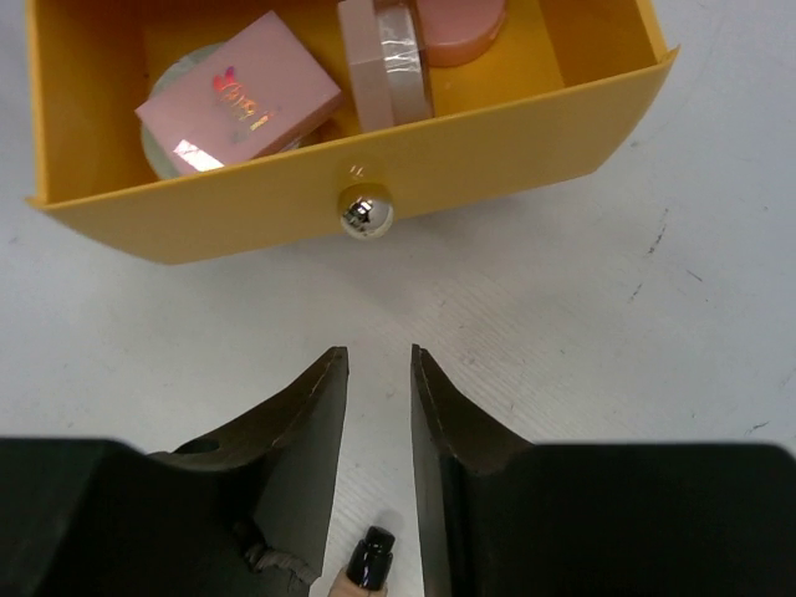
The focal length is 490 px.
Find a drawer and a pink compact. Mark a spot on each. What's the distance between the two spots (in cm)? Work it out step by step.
Drawer: at (531, 115), depth ≈ 16.1 cm
Pink compact: at (261, 93), depth ≈ 19.9 cm
Gap across the image ≈ 10.3 cm
Depth gap = 19.9 − 16.1 = 3.8 cm
Total distance = √(gap across the image² + depth gap²) = √(10.3² + 3.8²) = 11.0 cm
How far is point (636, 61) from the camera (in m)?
0.167
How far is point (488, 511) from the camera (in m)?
0.046
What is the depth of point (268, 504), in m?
0.062
